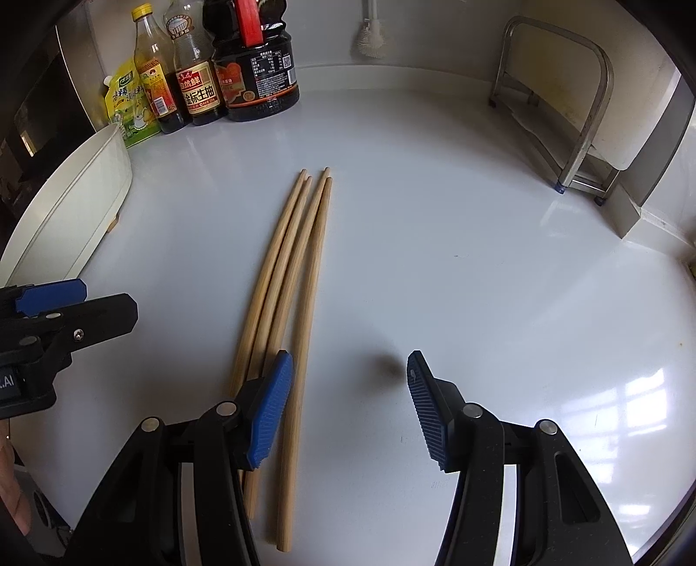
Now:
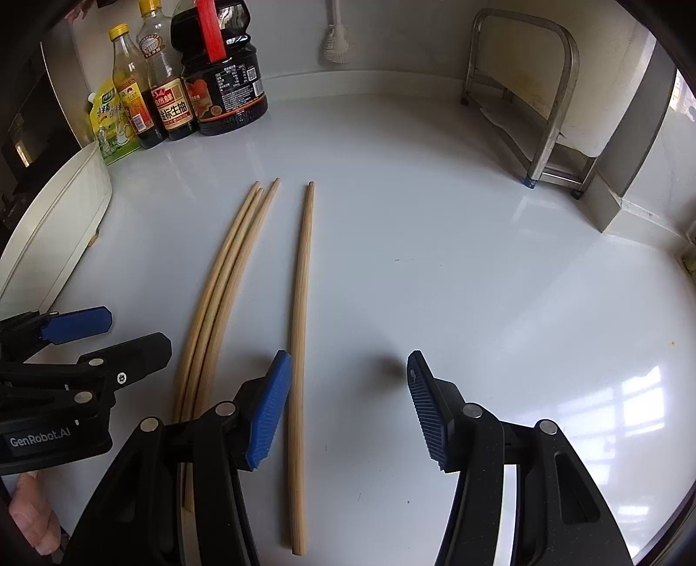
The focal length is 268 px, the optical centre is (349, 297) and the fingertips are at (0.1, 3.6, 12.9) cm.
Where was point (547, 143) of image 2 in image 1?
[579, 153]
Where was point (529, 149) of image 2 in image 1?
[559, 156]
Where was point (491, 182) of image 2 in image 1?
[521, 185]
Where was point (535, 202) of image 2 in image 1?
[563, 207]
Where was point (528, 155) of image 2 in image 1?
[560, 162]
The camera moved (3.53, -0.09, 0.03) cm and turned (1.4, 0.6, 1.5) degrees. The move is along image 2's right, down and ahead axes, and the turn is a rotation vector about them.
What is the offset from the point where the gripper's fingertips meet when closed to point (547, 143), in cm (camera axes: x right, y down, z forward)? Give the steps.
Same point in image 1: (579, 153)
Lens distortion: too large to triangulate
Depth ≈ 15.1 cm
Right of the camera ≈ 16.7 cm
Down from the camera ≈ -12.9 cm
From the fingertips = (right, down, depth) − fingertips = (16.7, -12.9, 15.1) − (0.1, 3.6, 12.9) = (16.6, -16.5, 2.2) cm
Would the fingertips close on that exact spot? no
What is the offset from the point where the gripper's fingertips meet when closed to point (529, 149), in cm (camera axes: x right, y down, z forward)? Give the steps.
Same point in image 1: (559, 156)
Lens distortion: too large to triangulate
Depth ≈ 19.3 cm
Right of the camera ≈ 18.0 cm
Down from the camera ≈ -14.8 cm
From the fingertips = (right, down, depth) − fingertips = (18.0, -14.8, 19.3) − (0.1, 3.6, 12.9) = (17.9, -18.4, 6.4) cm
Would the fingertips close on that exact spot? no
